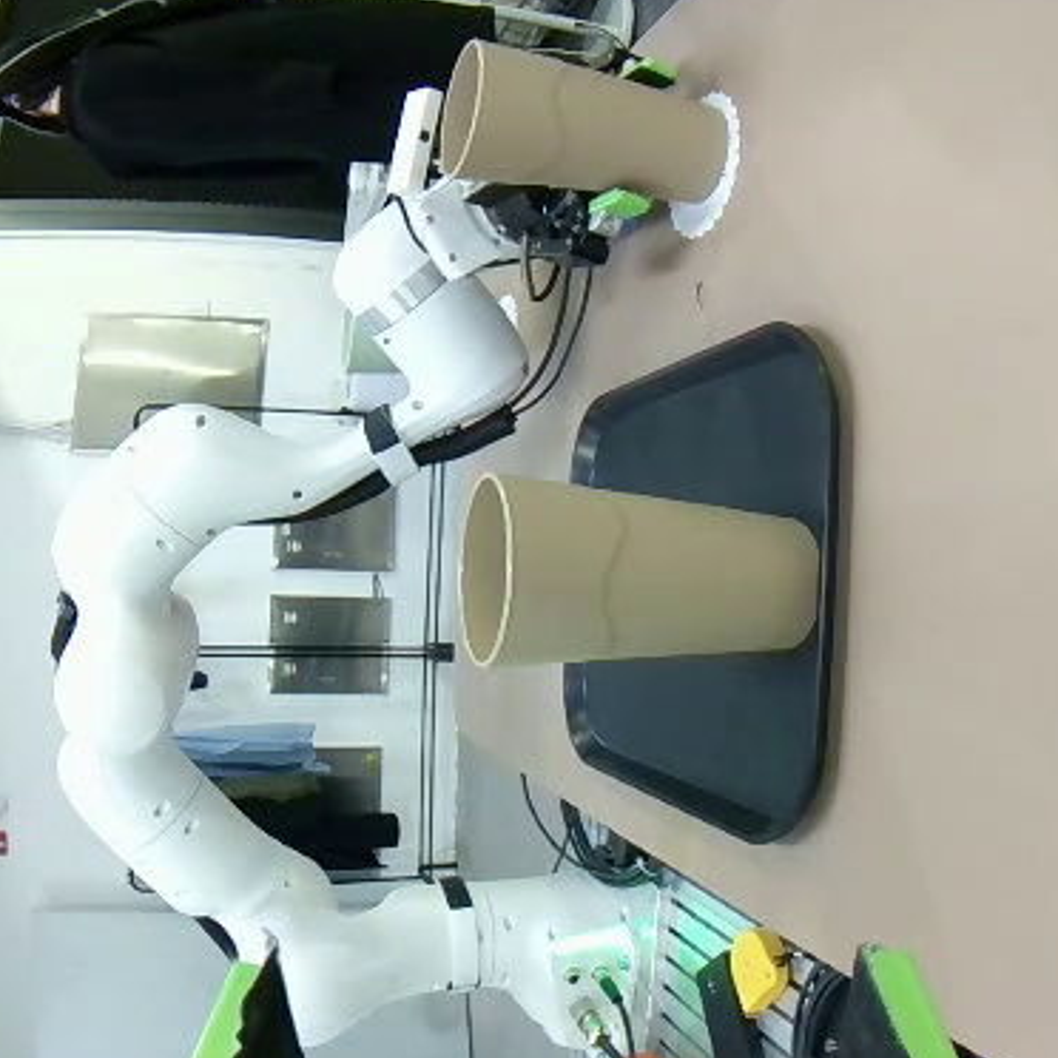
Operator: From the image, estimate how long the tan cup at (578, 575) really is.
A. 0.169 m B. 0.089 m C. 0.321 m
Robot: A. 0.169 m
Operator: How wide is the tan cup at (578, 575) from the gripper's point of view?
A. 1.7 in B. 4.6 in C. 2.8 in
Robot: C. 2.8 in
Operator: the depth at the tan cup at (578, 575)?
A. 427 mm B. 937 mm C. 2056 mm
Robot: A. 427 mm
